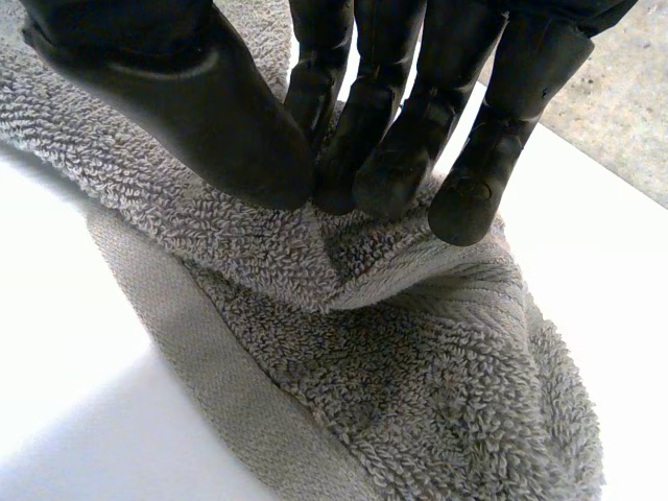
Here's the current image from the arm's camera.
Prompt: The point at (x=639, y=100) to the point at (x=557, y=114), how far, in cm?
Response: 9.5

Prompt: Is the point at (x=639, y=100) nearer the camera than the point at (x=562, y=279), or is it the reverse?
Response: point at (x=562, y=279)

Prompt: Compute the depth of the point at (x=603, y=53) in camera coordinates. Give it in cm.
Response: 53.9

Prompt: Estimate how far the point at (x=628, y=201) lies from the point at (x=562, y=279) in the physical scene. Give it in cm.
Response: 23.5

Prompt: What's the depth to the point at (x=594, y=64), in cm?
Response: 54.8

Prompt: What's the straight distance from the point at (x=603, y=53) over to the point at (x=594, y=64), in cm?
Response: 1.5

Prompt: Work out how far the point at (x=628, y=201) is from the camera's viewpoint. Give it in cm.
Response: 50.6

